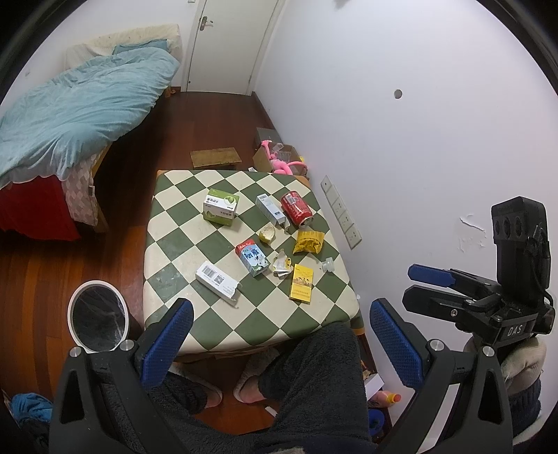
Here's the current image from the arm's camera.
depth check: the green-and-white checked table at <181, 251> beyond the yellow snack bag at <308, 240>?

nope

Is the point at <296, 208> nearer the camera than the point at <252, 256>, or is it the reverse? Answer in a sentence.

Of the point at <296, 208> and the point at <252, 256>, the lower depth value goes to the point at <252, 256>.

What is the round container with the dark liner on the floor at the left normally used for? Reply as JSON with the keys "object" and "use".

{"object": "waste bin", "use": "holding rubbish"}

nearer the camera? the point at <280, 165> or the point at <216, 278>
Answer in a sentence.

Checking the point at <280, 165> against the point at <216, 278>, the one with less depth is the point at <216, 278>.

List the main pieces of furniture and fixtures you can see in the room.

Bed, checkered table, door, bin

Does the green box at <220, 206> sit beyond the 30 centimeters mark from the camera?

yep

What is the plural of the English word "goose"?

The plural of "goose" is "geese".

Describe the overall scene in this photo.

A small bedroom is seen from above, with a dark wooden floor and white walls. Several small packages and other items are spread over a low table with a checkered top, and a person in dark clothes sits in front of it. A black gripper with blue tips reaches in from the bottom and the right.

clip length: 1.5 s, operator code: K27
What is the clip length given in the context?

1.5 s

